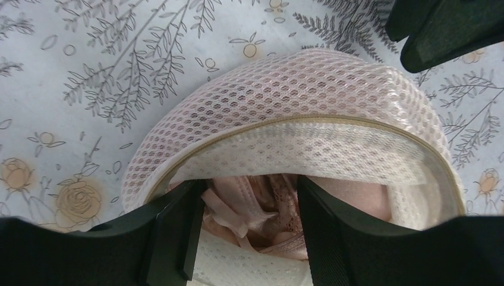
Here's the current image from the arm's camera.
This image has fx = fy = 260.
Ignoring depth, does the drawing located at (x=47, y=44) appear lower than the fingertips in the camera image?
no
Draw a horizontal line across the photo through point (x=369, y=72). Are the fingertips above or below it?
below
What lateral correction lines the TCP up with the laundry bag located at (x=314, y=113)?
2.8 cm right
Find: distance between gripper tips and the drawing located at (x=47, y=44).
14.1 cm
